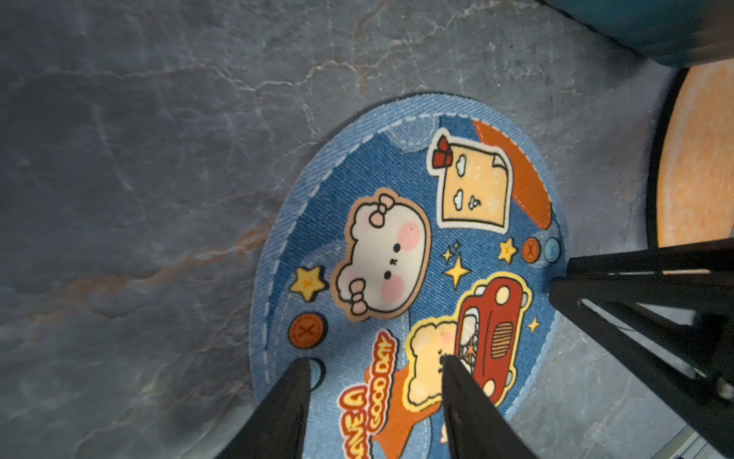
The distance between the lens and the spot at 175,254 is 8.1 centimetres.
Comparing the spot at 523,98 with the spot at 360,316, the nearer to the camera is the spot at 360,316.
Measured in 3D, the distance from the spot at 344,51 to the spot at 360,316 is 9.5 centimetres.
